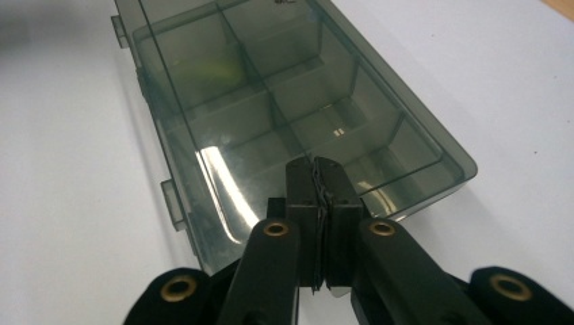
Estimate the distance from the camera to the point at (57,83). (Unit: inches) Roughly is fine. 10 inches.
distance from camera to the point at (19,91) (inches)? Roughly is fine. 10 inches.
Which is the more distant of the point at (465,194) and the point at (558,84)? The point at (558,84).
